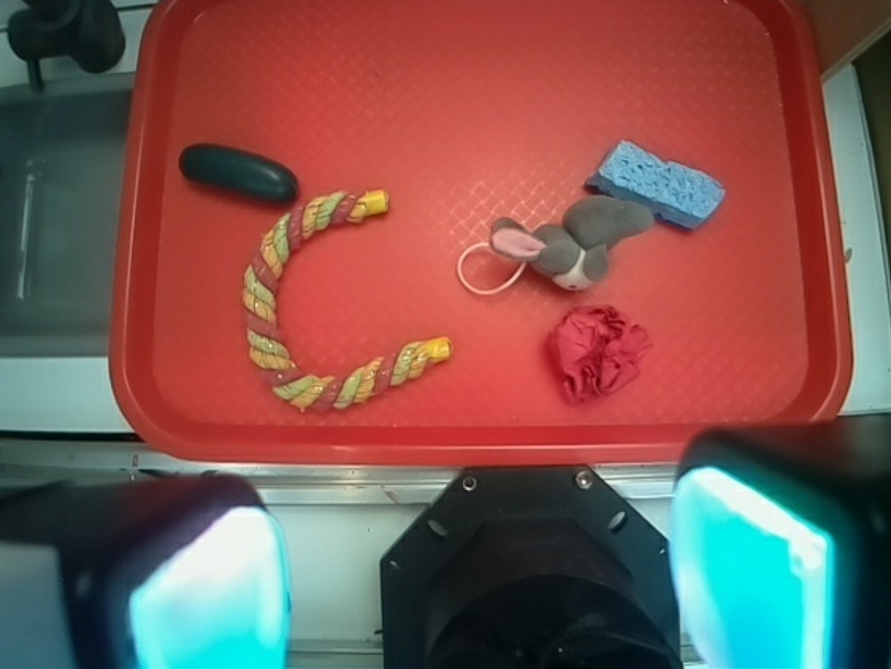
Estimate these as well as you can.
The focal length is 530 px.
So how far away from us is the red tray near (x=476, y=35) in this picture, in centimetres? The camera is 30.8 cm from the red tray near (x=476, y=35).
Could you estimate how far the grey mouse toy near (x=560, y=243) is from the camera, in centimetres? The camera is 25.6 cm from the grey mouse toy near (x=560, y=243).
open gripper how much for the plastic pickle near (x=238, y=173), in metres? Around 0.024 m, I'd say.
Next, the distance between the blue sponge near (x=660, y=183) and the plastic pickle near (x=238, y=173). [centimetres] Straight line: 23.1 cm.
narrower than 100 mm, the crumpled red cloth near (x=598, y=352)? Yes
